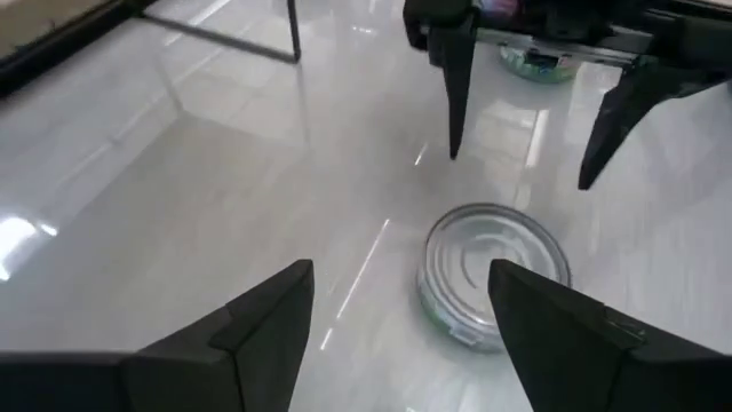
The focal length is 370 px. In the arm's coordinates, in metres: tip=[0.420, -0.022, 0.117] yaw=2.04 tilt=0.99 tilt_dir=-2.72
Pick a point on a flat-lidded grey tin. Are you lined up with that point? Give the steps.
Flat-lidded grey tin: pixel (484, 232)
Where the gripper would land, going straight down: (370, 375)
Gap right in the image ≈ 0.066 m
Gap up in the image ≈ 0.073 m
Image right, in the arm's axes = (cos(yaw), sin(yaw)) = (cos(2.04), sin(2.04)) = (-0.452, 0.892)
Image up, in the arm's axes = (-sin(yaw), cos(yaw)) = (-0.892, -0.452)
Move = gap right × image right + gap up × image up = 0.066 × (-0.452, 0.892) + 0.073 × (-0.892, -0.452) = (-0.095, 0.026) m
Goal = tip + move = (0.420, -0.022) + (-0.095, 0.026) = (0.325, 0.004) m
Length of the move = √((-0.095)² + 0.026²) = 0.098 m
Lined up (within 0.02 m)? 0.098 ≥ 0.02, so no
